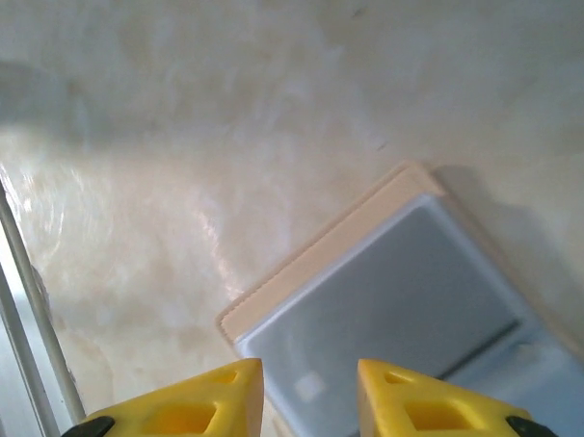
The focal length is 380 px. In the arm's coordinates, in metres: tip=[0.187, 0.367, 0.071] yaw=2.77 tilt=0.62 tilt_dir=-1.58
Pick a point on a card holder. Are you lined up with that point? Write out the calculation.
Card holder: at (385, 308)
Where the gripper would land if it went straight down: (341, 346)
Gap right in the image ≈ 0.016 m
Gap up in the image ≈ 0.014 m
Image right, in the arm's axes = (cos(yaw), sin(yaw)) = (cos(2.77), sin(2.77)) = (-0.932, 0.363)
Image up, in the arm's axes = (-sin(yaw), cos(yaw)) = (-0.363, -0.932)
Move = gap right * image right + gap up * image up = 0.016 * (-0.932, 0.363) + 0.014 * (-0.363, -0.932) = (-0.020, -0.007) m
Target = tip + move = (0.187, 0.367) + (-0.020, -0.007) = (0.167, 0.360) m
Distance to move = sqrt((-0.020)^2 + (-0.007)^2) = 0.021 m
Lined up (within 0.02 m)? 0.021 >= 0.02, so no
